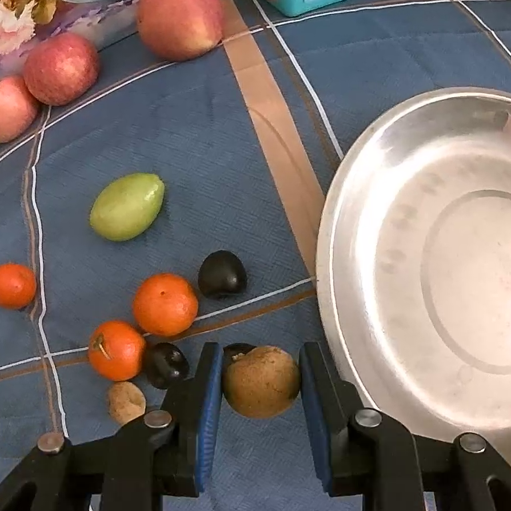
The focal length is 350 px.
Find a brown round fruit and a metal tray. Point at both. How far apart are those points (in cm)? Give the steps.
Brown round fruit: pixel (260, 379), depth ~ 10.4 cm
Metal tray: pixel (486, 276), depth ~ 17.6 cm
Offset across the image ~ 13.7 cm
Depth offset = 17.6 - 10.4 = 7.2 cm
Distance = sqrt(offset across the image**2 + depth offset**2) = sqrt(13.7**2 + 7.2**2) = 15.5 cm
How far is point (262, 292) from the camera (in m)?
0.199
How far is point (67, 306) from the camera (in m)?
0.224
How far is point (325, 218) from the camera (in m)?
0.172
